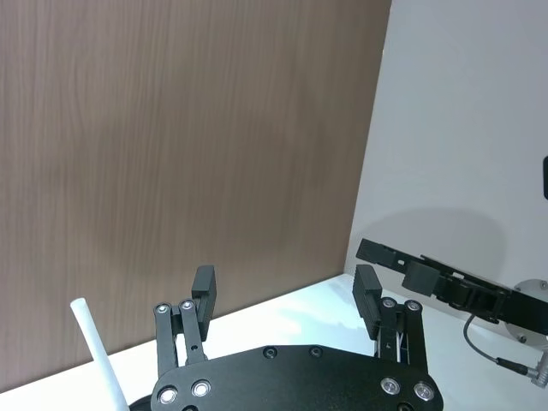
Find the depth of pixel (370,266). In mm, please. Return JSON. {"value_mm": 177}
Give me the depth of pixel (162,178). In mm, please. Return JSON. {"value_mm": 461}
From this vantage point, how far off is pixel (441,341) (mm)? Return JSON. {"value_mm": 641}
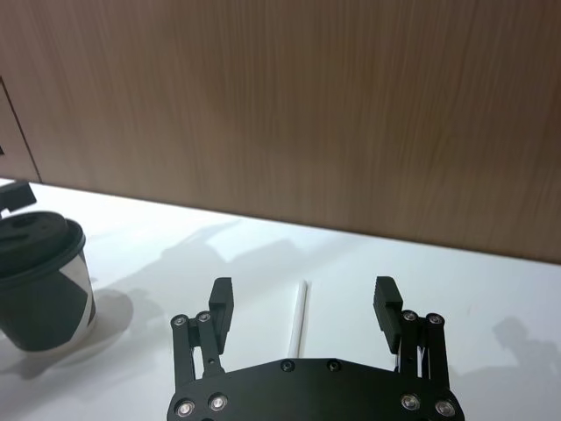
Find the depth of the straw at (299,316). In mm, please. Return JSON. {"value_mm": 326}
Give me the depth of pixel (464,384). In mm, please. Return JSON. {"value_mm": 266}
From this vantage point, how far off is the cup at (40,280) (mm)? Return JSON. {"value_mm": 249}
